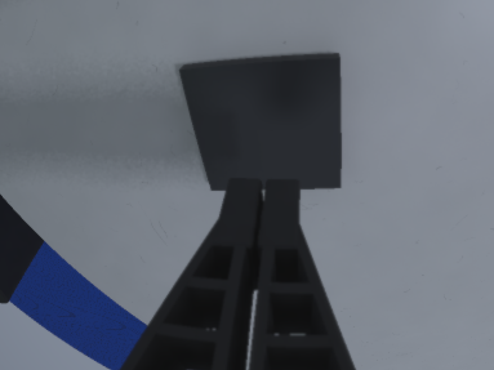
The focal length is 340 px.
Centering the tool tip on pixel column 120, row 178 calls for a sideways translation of 3.1 inches left.
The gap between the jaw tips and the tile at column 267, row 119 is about 1.5 inches.
